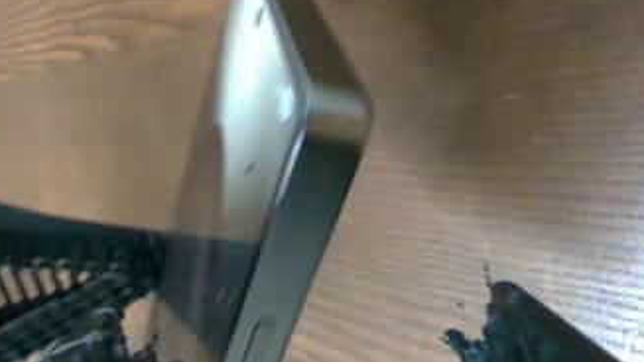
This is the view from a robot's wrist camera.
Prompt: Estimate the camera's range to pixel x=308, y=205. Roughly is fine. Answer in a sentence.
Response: That's 0.08 m.

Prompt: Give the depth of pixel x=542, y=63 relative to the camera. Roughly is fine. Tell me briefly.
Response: 0.22 m from the camera.

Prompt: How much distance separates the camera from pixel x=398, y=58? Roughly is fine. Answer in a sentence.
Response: It's roughly 0.26 m from the lens.

